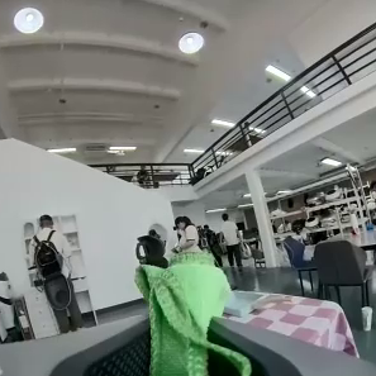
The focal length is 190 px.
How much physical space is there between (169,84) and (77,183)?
4068 millimetres

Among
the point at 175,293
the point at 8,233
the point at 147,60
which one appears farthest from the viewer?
the point at 147,60

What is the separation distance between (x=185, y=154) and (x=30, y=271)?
6.016m

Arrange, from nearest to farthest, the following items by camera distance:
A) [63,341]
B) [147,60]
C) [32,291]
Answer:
1. [63,341]
2. [32,291]
3. [147,60]

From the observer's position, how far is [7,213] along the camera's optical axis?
2468 millimetres

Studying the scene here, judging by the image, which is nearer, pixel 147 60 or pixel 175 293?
pixel 175 293

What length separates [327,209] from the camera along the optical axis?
318.1 cm

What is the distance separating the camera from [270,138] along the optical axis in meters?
3.658

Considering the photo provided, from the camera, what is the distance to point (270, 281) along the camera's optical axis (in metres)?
2.930

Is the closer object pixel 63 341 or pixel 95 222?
pixel 63 341

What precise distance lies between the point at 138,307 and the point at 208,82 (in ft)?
18.984

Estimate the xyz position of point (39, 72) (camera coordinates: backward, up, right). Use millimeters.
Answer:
(-3841, 3085, -3632)

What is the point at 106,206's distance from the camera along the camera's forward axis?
3426 millimetres

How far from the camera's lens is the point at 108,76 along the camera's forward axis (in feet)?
15.637

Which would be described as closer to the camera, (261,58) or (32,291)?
(32,291)

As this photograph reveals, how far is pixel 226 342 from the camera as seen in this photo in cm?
6.5

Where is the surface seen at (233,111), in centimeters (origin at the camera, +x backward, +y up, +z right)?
(-561.3, 229.3, 134.7)

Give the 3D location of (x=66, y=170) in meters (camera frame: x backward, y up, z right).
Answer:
(-3.282, 0.407, -2.285)

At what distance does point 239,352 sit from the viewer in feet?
0.189

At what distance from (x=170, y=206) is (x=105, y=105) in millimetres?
3900

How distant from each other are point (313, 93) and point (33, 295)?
5.834 meters

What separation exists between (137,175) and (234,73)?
377.5 centimetres

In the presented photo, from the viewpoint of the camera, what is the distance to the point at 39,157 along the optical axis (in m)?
3.092
